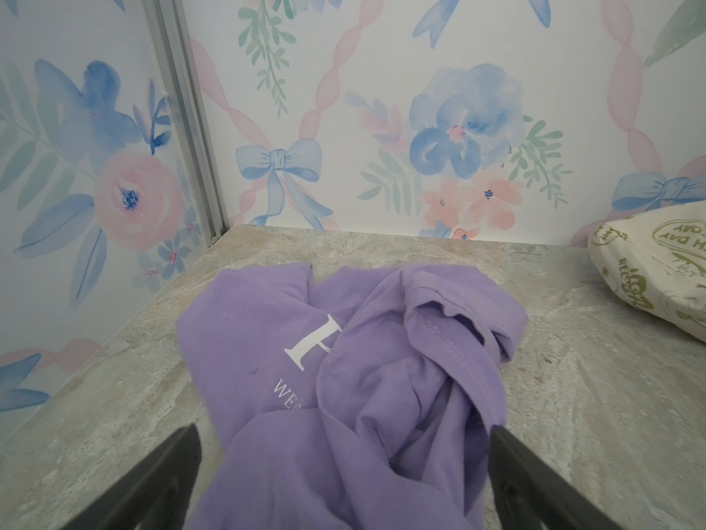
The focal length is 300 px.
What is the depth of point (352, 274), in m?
0.34
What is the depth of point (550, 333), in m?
0.29
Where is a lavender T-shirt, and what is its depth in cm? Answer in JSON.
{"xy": [245, 330], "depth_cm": 25.3}
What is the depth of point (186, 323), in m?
0.26
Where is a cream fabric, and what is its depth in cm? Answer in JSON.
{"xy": [680, 284], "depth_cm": 27.4}
